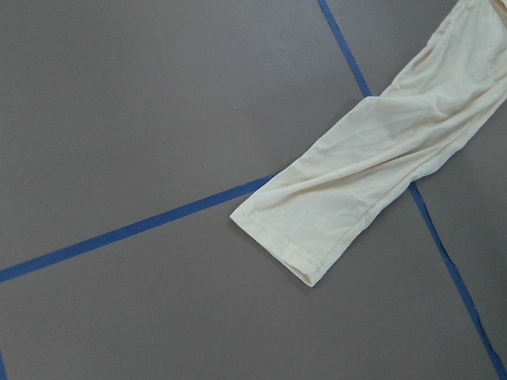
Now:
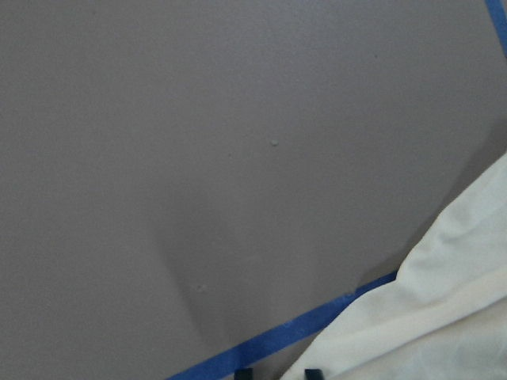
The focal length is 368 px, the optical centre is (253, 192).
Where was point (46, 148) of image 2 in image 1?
[137, 108]
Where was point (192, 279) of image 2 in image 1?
[198, 163]
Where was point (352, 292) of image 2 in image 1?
[273, 174]
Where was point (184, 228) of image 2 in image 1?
[194, 142]
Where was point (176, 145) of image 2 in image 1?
[191, 108]
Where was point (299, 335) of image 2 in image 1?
[246, 190]
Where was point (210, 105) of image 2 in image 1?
[206, 92]
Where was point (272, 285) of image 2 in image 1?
[234, 168]
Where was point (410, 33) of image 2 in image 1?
[300, 61]
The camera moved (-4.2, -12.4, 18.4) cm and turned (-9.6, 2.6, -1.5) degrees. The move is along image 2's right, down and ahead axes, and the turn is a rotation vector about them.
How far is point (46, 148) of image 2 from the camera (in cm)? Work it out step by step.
Match in image 1: (137, 108)
Lens distortion: small
Corrected for the turn = (137, 108) rotated by (9.6, -2.6, 1.5) degrees = (114, 34)
Parallax in y = 34 - 148 = -114 px
Pixels from centre = 34 - 192 = -158 px
Depth = (focal length · move down - pixels from centre · move ahead) / parallax = (368 · (-12.4) - (-158) · 18.4) / (-114) = (-4563.2 - (-2907.2)) / (-114) = -1656 / (-114) = 14.5 cm
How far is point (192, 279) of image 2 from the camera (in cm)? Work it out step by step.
Match in image 1: (198, 163)
Lens distortion: small
Corrected for the turn = (198, 163) rotated by (9.6, -2.6, 1.5) degrees = (181, 97)
Parallax in y = 97 - 279 = -182 px
Pixels from centre = 97 - 192 = -95 px
Depth = (focal length · move down - pixels from centre · move ahead) / parallax = (368 · (-12.4) - (-95) · 18.4) / (-182) = (-4563.2 - (-1748)) / (-182) = -2815.2 / (-182) = 15.5 cm
